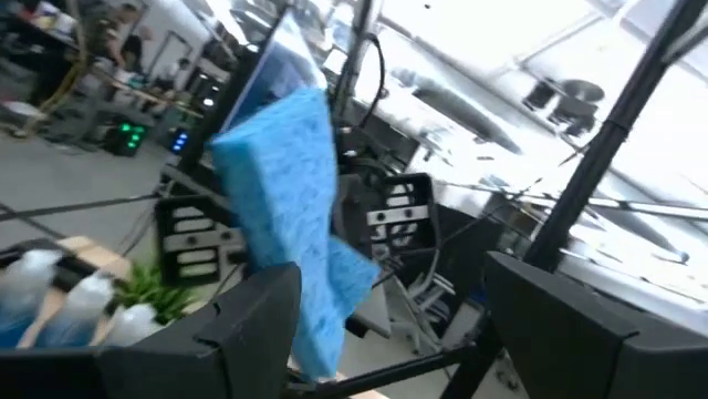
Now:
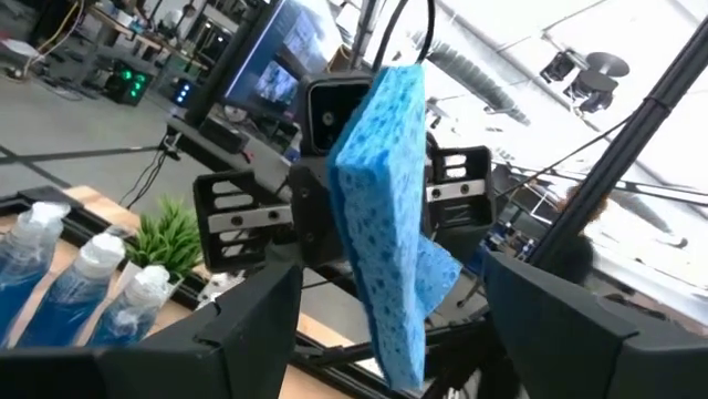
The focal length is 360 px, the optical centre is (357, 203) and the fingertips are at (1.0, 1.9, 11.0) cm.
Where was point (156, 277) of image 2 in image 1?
[142, 313]
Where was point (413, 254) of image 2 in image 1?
[321, 249]
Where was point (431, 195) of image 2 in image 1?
[376, 218]
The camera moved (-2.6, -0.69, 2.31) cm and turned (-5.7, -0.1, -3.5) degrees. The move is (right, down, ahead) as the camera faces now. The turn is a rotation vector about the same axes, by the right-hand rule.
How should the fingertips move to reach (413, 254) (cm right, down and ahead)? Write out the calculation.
Same point in image 1: (321, 249)
Lens distortion: small
Without the rotation = (321, 249) rotated by (5.7, 0.1, 3.5) degrees = (320, 211)
Disparity in x = 320 - 413 = -93 px
Pixels from centre = 320 - 357 = -37 px
Depth = (focal length * move right - pixels from centre * move ahead) / disparity = (360 * (-2.6) - (-37) * 2.31) / (-93) = (-936 - (-85.47)) / (-93) = -850.53 / (-93) = 9.1 cm
Right of the camera = (x - centre x) * depth / focal length = (413 - 357) * 9.1 / 360 = 1.4 cm
Down from the camera = (y - centre y) * depth / focal length = (254 - 203) * 9.1 / 360 = 1.3 cm
Offset = (right, down, depth) - fingertips = (1.4, 1.3, 9.1) - (1.0, 1.9, 11.0) = (0.4, -0.6, -1.9) cm
Is that point where the fingertips would close? maybe
